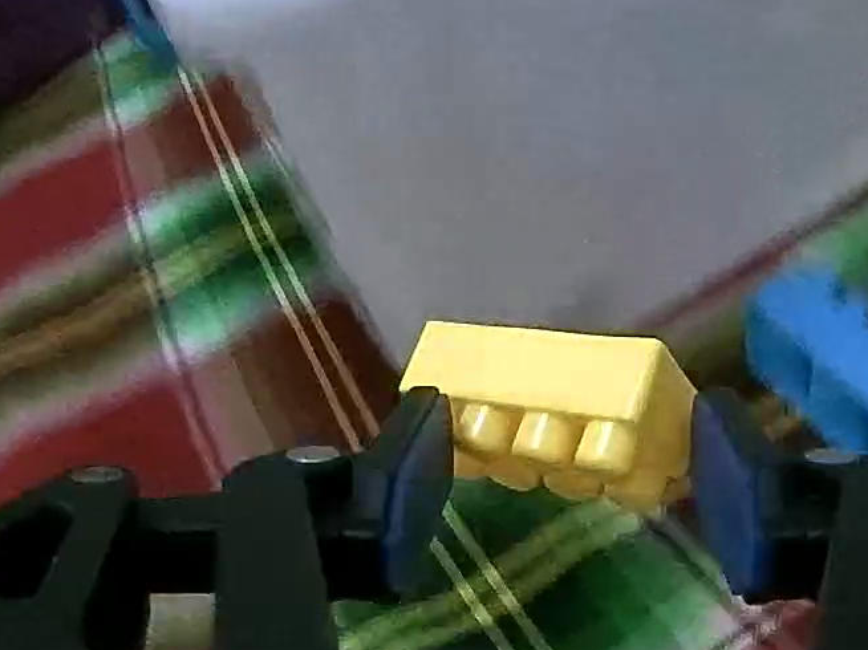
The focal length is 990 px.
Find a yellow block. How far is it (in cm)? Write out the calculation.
Position in the image: (581, 415)
Edges: (539, 481), (552, 332)
Size in the image = √((552 − 539)² + (481 − 332)²) = 150 px
Real size ≈ 2.5 cm
Distance = focal length × real size / size in the image = 990 × 2.5 / 150 = 16.5 cm
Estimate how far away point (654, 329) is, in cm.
26.7
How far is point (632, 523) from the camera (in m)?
0.22
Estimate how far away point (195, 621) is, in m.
0.22
